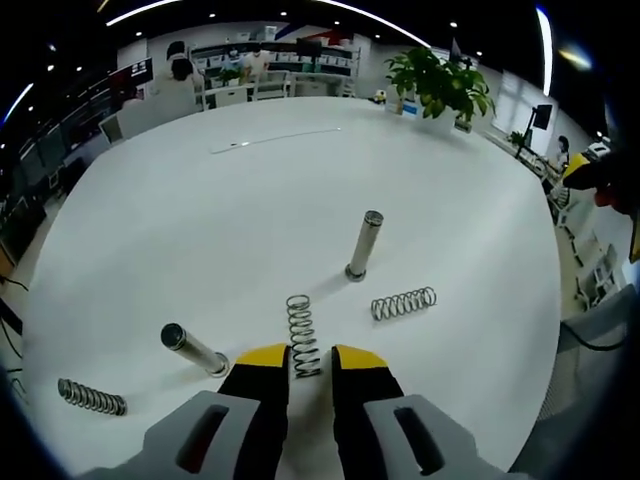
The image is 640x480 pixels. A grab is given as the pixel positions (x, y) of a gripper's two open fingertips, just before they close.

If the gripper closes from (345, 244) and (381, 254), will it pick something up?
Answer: Yes

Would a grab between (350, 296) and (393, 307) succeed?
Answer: No

